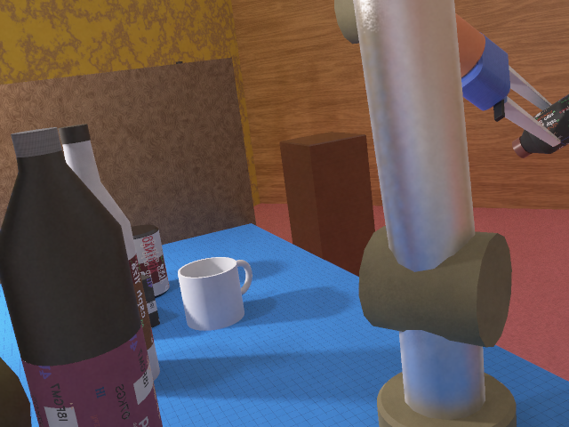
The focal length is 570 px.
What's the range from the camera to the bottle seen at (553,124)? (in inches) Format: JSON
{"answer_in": 30.1}
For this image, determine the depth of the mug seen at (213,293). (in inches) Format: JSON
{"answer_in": 30.0}
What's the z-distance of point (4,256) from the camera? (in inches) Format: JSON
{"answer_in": 14.8}
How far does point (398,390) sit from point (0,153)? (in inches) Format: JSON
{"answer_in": 34.8}
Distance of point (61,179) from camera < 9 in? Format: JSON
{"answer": false}
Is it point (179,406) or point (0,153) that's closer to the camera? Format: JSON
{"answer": "point (179,406)"}
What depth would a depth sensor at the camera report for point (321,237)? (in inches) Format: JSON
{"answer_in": 75.8}
